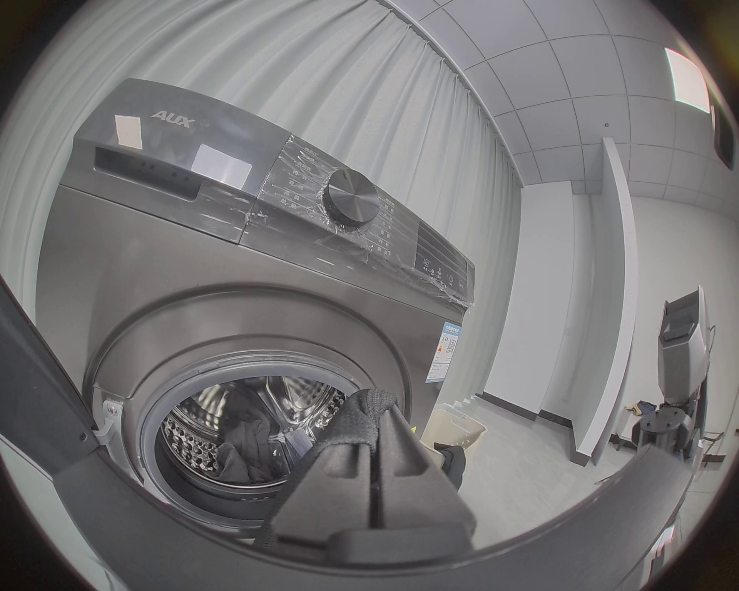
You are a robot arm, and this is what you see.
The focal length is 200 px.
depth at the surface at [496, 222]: 1.66 m.
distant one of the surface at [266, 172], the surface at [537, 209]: The surface at [537, 209].
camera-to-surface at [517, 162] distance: 1.95 m.
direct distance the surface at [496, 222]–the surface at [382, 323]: 2.01 m.
